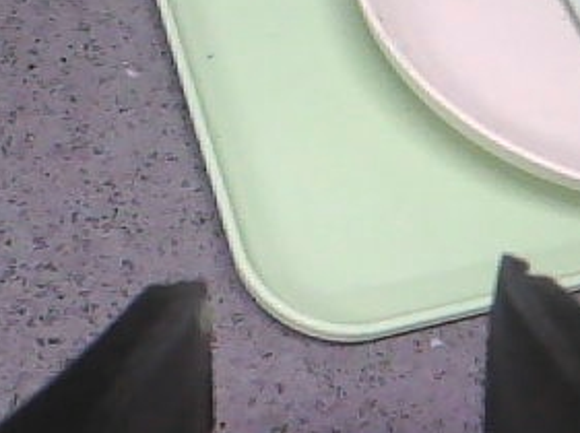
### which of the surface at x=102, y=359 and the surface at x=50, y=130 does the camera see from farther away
The surface at x=50, y=130.

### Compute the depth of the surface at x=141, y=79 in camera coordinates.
13.4 in.

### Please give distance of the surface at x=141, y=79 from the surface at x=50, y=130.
1.4 in.

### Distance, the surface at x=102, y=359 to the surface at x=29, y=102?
9.7 in.

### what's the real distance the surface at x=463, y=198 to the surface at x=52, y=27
6.0 in.

